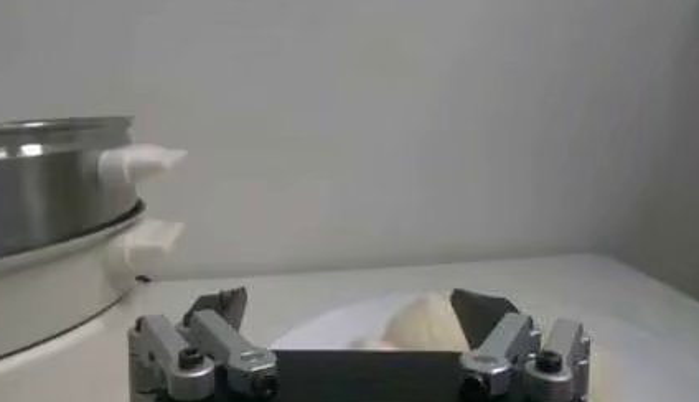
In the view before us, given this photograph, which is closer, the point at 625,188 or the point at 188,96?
the point at 188,96

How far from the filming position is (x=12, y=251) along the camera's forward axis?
0.965 feet

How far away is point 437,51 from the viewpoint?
0.71 m

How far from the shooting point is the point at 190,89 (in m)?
0.67

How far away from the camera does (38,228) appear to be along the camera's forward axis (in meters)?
0.31

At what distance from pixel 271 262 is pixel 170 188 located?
0.539ft

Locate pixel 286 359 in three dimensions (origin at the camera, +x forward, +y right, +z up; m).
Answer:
(0.163, -0.019, -0.047)

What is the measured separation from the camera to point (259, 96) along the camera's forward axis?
2.237 ft

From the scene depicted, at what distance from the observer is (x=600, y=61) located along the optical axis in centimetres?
75.3

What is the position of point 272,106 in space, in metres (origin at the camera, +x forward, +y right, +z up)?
(0.686, -0.099, 0.122)

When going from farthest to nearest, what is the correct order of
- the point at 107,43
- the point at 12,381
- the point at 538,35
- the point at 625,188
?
the point at 625,188 → the point at 538,35 → the point at 107,43 → the point at 12,381

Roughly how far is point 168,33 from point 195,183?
19.2cm

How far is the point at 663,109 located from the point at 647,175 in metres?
0.10

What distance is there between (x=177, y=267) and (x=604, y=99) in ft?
2.08

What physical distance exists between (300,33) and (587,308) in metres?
0.47

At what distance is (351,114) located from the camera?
0.70 metres

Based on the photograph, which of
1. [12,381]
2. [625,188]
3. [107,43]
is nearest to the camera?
[12,381]

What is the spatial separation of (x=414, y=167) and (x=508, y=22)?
230 millimetres

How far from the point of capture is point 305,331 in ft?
1.69

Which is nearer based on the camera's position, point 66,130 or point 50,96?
point 66,130

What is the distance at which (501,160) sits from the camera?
759 millimetres

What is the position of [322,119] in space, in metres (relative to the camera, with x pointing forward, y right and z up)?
(0.699, -0.036, 0.107)
